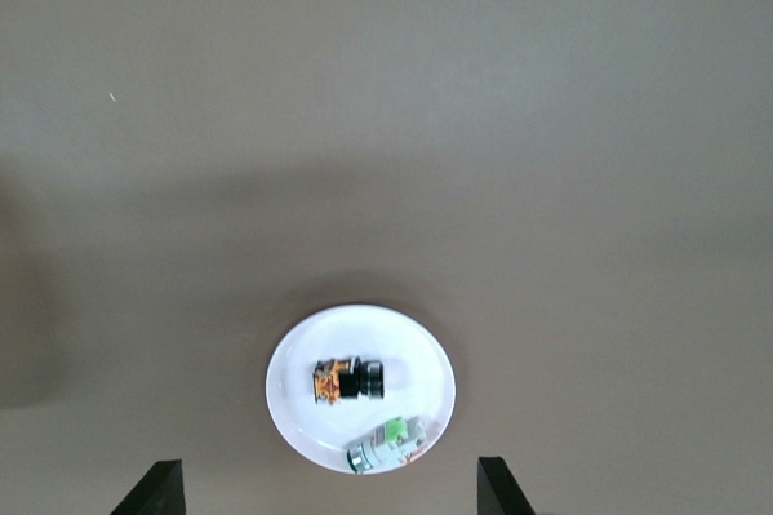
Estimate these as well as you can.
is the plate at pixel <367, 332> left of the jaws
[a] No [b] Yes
[a]
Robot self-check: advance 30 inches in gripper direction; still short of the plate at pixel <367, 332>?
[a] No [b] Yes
[a]
